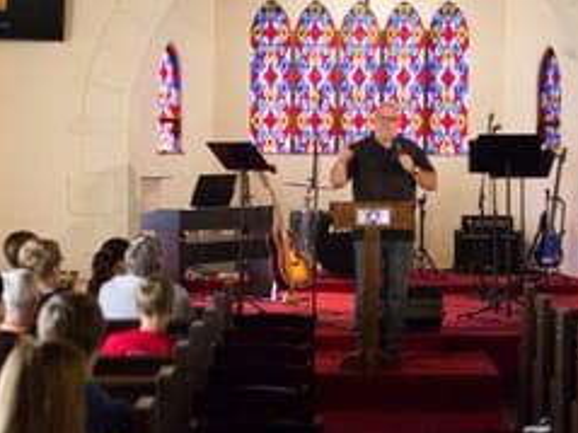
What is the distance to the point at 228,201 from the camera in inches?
484

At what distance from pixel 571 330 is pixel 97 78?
209 inches

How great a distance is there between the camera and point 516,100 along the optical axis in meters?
15.4

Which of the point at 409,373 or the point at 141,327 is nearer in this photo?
the point at 141,327

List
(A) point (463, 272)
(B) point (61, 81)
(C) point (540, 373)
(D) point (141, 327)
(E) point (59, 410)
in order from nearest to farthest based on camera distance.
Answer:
(E) point (59, 410) → (D) point (141, 327) → (C) point (540, 373) → (B) point (61, 81) → (A) point (463, 272)

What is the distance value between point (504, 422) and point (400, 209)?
131 cm

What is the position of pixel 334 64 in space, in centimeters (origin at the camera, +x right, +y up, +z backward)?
(47, 155, -1578)

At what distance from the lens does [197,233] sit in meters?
11.5

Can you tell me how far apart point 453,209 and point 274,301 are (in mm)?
3837

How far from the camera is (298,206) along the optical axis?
50.9 ft

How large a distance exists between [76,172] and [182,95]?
4.37 metres

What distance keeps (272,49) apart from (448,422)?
790 centimetres

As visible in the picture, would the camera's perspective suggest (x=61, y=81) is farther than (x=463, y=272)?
No

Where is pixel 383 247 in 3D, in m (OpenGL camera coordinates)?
(0.54, -0.18, -8.80)

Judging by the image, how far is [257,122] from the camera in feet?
51.6

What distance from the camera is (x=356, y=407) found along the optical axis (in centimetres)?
878

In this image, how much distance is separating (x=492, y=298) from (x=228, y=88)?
203 inches

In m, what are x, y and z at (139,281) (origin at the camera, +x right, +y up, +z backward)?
(-0.63, -0.27, -6.52)

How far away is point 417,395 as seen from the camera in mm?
8789

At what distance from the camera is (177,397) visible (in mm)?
4907

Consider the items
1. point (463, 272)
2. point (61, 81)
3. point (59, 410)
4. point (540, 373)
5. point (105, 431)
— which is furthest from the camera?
point (463, 272)

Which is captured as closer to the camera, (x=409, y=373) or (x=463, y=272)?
(x=409, y=373)

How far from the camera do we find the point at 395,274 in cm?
879
